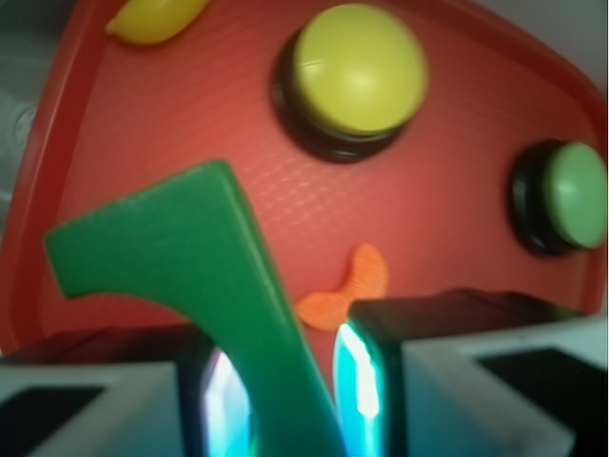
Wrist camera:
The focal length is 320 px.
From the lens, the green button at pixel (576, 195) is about 7.5 in away.
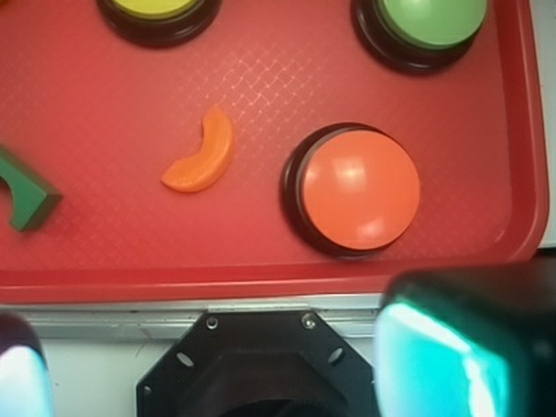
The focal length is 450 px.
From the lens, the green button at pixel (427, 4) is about 11.1 in away.
